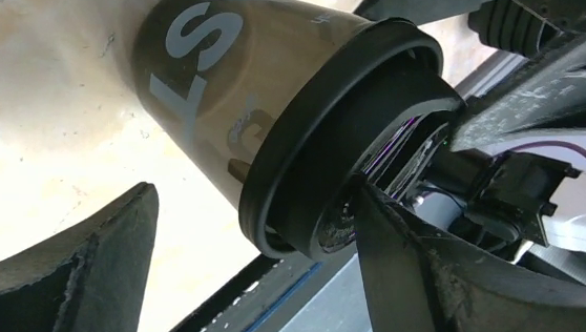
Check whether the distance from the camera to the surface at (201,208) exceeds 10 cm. Yes
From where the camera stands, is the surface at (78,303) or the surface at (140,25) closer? The surface at (78,303)
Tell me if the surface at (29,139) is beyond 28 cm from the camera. No
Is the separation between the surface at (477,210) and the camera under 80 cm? Yes
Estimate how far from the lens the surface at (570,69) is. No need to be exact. ~14 cm
